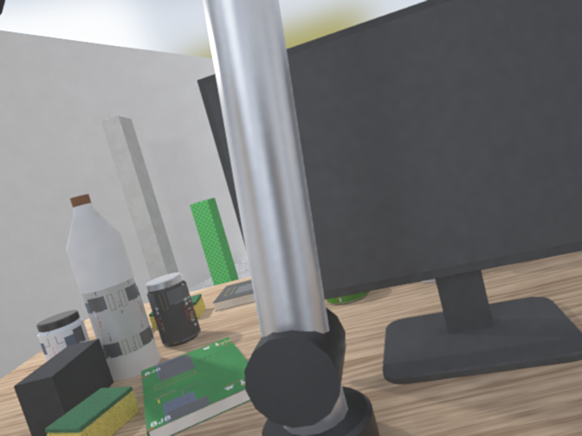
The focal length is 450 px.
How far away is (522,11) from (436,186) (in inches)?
8.06

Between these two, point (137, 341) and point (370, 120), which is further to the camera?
point (137, 341)

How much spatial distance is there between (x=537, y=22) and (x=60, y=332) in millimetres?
853

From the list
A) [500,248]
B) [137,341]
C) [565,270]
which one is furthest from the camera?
[137,341]

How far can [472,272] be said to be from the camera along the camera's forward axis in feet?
1.801

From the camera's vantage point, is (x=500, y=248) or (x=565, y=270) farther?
(x=565, y=270)

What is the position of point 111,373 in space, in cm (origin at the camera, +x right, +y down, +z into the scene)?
(-29.9, 25.9, 75.8)

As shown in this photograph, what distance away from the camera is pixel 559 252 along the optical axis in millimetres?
513

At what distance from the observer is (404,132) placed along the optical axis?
0.530 meters

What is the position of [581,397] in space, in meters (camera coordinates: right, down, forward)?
(0.259, 0.160, 0.400)

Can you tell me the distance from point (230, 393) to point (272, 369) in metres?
0.209

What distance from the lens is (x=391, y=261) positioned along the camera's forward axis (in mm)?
559

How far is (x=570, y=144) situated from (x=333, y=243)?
0.946 ft

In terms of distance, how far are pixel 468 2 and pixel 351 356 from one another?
451 millimetres

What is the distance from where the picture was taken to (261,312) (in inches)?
15.61

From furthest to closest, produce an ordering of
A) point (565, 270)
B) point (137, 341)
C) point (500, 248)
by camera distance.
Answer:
point (137, 341), point (565, 270), point (500, 248)

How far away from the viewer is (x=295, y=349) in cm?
37.2

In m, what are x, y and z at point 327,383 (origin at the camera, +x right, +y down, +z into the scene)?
(0.030, 0.136, 0.371)

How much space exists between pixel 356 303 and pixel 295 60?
44.7 centimetres

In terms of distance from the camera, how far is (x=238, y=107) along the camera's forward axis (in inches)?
14.29

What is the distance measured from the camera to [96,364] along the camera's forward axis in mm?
717

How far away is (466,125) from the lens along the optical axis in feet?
1.682
